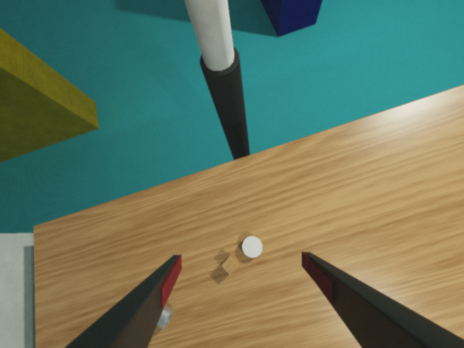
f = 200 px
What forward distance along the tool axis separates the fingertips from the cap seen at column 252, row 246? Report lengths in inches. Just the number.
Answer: 8
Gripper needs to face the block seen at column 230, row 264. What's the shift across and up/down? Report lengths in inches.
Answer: left by 0 / down by 4
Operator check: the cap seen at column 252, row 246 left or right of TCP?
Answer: right
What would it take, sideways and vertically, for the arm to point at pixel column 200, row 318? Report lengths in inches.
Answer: left by 2 / down by 7
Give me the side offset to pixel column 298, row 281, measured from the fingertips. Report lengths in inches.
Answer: right by 4
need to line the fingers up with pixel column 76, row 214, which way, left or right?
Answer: left
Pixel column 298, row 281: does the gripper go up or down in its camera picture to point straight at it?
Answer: down
